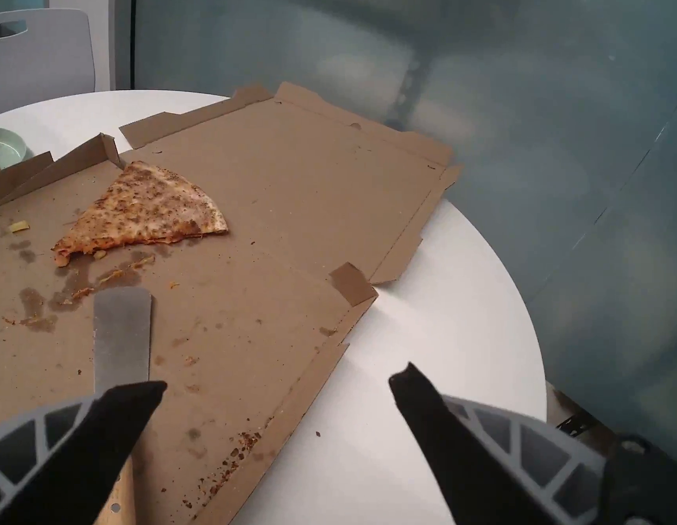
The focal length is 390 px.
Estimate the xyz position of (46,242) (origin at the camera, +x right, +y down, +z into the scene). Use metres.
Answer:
(-0.319, -0.026, 0.366)

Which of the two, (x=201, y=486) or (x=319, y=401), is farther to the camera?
(x=319, y=401)

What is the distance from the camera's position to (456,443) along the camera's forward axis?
0.272 ft

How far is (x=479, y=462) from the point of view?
7.6 centimetres

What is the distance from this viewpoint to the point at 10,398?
24.4cm

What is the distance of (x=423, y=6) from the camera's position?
719 millimetres

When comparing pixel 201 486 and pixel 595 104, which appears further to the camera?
pixel 595 104

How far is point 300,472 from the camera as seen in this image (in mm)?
291

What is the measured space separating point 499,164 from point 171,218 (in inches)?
24.55

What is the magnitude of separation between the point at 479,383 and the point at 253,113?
2.069 feet

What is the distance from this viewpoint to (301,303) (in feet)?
1.389

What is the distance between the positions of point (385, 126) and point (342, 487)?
692 mm

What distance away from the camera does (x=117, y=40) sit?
107.9cm

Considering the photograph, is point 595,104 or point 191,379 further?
point 595,104

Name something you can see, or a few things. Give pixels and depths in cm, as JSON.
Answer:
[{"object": "white chair", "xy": [8, 51], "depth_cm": 77.8}]

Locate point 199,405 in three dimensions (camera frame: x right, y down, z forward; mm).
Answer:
(-114, 120, 299)

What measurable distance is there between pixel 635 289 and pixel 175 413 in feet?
2.687

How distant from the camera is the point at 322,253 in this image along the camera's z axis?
49.8 cm
